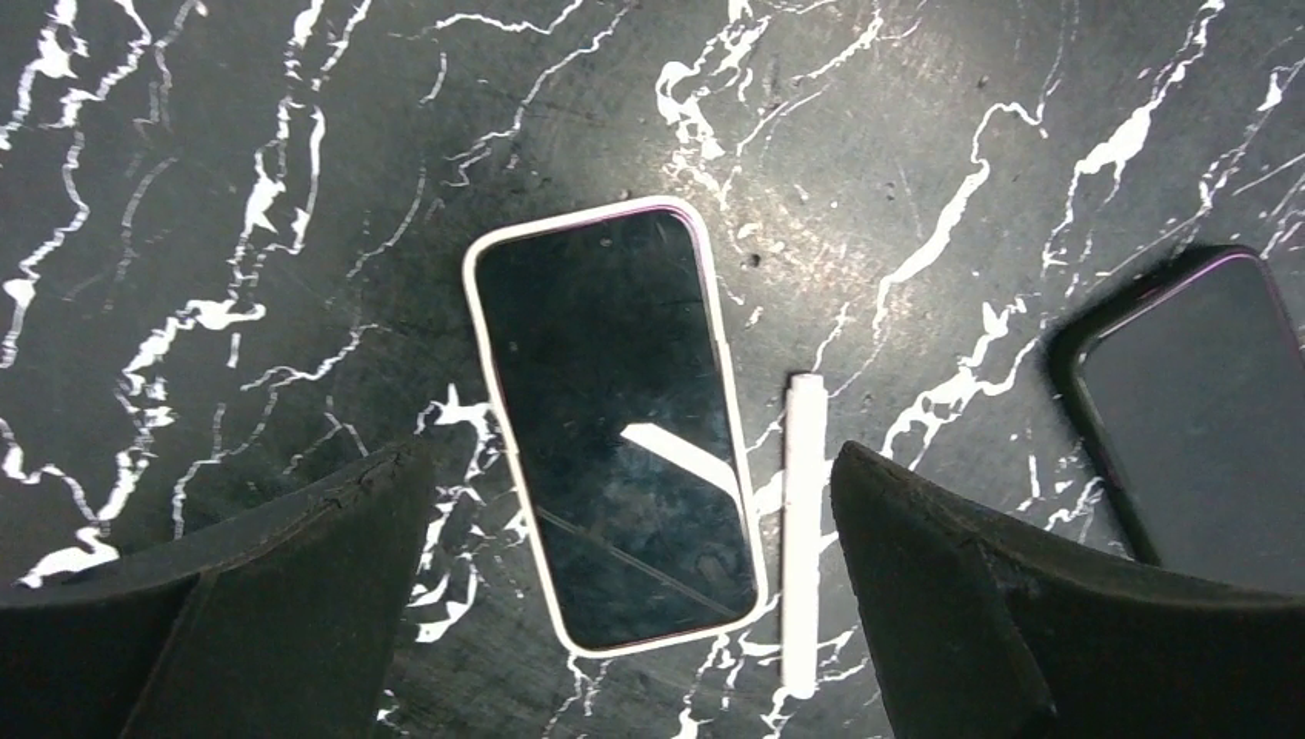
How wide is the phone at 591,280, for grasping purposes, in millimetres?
77 mm.
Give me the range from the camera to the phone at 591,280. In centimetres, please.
20.4 cm.
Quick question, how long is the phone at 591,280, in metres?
0.152 m.
